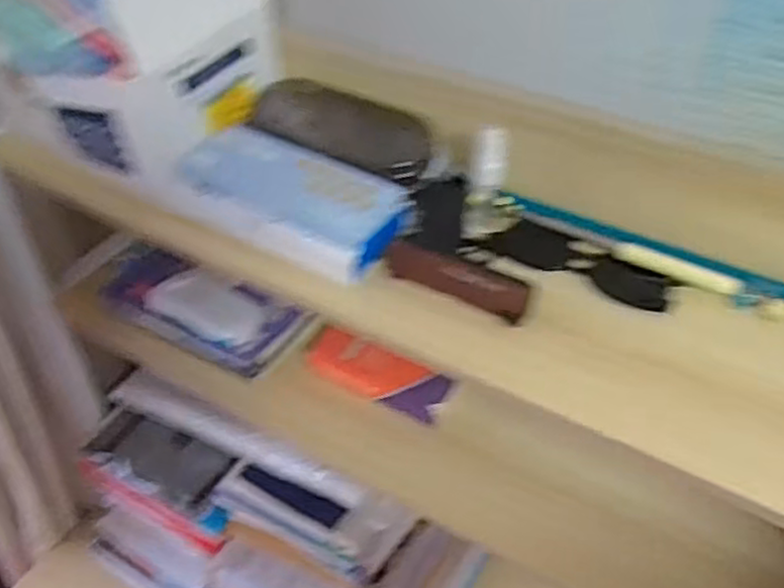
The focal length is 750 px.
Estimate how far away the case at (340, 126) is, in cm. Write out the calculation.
Endpoints: (260, 92), (432, 158)
True span ≈ 15.6 cm
Span in pixels = √((432 - 260)² + (158 - 92)²) = 184 px
Depth = focal length · true span / span in pixels = 750 · 15.6 / 184 = 63.6 cm
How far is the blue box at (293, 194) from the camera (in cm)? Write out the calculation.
Endpoints: (180, 160), (390, 241)
True span ≈ 17.9 cm
Span in pixels = √((390 - 180)² + (241 - 160)²) = 225 px
Depth = focal length · true span / span in pixels = 750 · 17.9 / 225 = 59.7 cm
